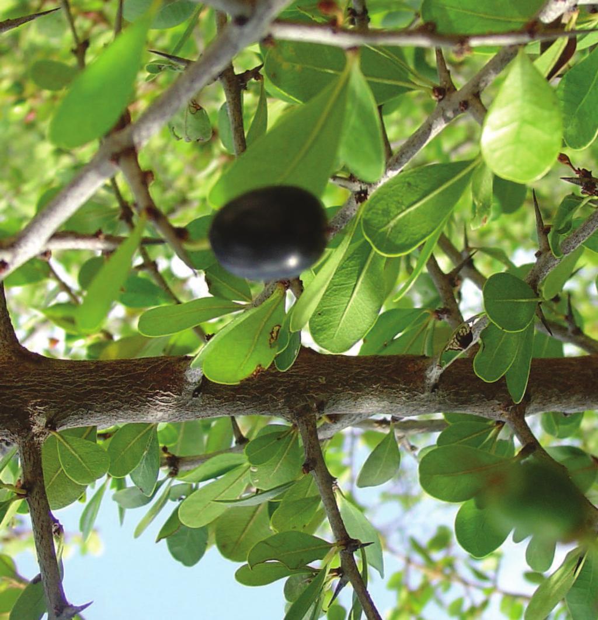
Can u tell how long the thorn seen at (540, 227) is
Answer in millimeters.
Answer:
16
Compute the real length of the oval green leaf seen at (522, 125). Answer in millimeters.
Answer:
24
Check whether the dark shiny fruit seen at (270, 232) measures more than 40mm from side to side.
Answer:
No
